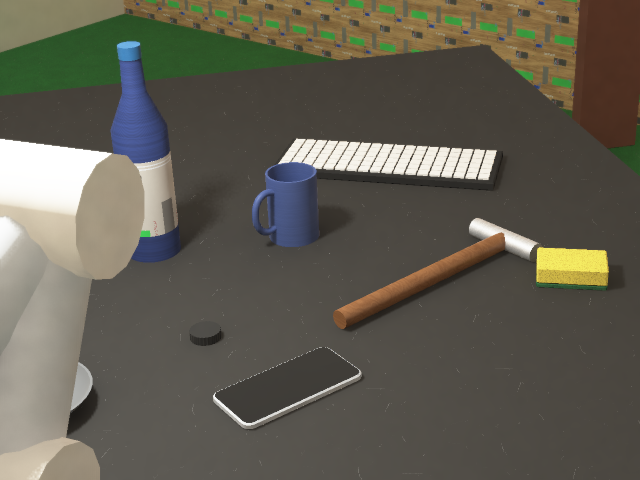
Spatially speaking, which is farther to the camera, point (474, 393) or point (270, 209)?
point (270, 209)

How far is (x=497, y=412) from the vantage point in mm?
1187

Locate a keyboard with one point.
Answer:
(397, 163)

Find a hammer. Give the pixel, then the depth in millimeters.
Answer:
(440,271), 1428 millimeters

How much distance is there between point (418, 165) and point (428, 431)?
2.188 ft

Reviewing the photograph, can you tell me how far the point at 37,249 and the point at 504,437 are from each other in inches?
21.49

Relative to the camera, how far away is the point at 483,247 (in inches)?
58.12

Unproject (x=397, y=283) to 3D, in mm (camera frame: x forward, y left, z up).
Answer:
(1394, -99, -55)

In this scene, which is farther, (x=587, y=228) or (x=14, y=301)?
(x=587, y=228)

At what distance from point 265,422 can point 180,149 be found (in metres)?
0.81

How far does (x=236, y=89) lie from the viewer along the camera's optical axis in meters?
2.15

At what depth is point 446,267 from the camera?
1.44 m

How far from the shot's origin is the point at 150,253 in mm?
1520

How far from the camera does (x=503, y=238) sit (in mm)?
1498

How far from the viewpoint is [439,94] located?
2081 mm

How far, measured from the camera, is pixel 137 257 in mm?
1528

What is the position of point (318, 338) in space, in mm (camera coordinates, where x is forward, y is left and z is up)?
(1334, 2, -120)

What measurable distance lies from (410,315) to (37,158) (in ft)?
2.07

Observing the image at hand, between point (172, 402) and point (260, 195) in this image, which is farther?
point (260, 195)
